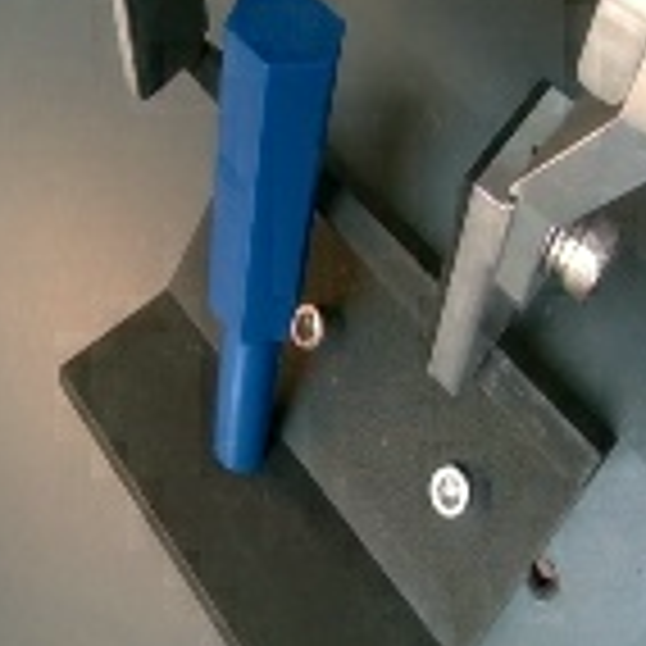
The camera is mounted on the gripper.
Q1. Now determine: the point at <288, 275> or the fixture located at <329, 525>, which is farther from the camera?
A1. The fixture located at <329, 525>.

